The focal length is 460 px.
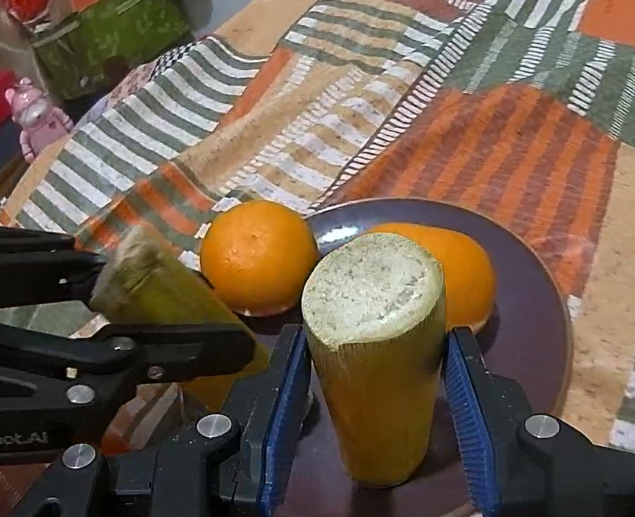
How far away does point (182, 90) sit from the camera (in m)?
0.433

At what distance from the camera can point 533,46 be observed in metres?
0.351

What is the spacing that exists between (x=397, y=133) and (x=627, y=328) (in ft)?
0.725

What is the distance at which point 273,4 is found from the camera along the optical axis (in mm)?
488

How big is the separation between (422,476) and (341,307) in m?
0.106

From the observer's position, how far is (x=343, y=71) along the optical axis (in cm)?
41.3

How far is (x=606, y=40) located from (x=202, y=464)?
0.452m

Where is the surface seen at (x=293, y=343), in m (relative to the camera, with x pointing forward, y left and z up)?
(0.110, 0.006, -0.021)

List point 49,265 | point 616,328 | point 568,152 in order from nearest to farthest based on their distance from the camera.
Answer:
point 49,265 → point 616,328 → point 568,152

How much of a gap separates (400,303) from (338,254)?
0.023 metres

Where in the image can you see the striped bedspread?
(533,153)

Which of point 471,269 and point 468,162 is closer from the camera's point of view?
point 471,269

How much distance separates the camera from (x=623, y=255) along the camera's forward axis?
0.208 meters

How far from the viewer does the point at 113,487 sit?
70 mm

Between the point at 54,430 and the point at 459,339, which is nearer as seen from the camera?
the point at 54,430

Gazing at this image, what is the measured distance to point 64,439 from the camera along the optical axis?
88 millimetres

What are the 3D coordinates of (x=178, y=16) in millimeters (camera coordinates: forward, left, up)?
(1481, 545, 886)

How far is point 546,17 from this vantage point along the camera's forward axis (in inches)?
14.71
